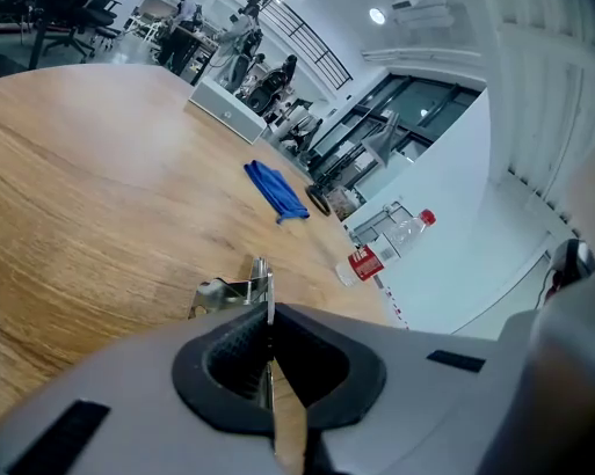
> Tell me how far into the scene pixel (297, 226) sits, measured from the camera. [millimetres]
371 mm.
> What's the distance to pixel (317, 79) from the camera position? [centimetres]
431.5 cm.
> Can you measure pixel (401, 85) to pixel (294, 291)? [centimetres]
627.6 cm.
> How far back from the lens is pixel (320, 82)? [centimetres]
440.5 cm.
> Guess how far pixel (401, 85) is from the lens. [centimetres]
361.5 cm.
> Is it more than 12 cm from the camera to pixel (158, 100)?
Yes.
